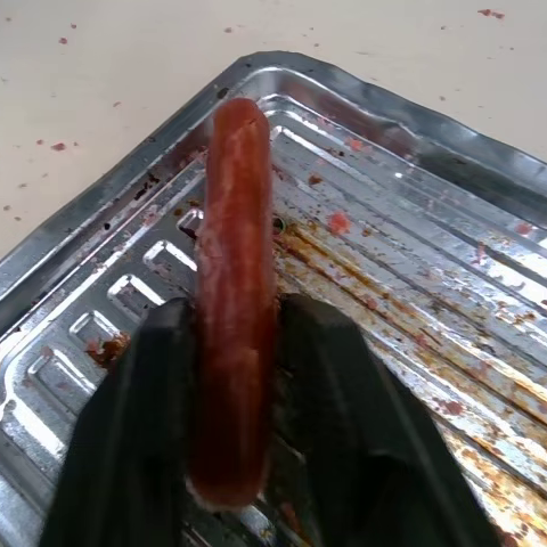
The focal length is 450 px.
> Roughly how long would you say the small red sausage near (236,262) is?
A. 19 mm
B. 42 mm
C. 91 mm
D. 9 mm
C
> Tell me how wide the small red sausage near (236,262) is. Answer in millimetres.
17 mm
> What distance separates the small red sausage near (236,262) from the camera?
A. 43 mm
B. 190 mm
C. 400 mm
D. 90 mm
D
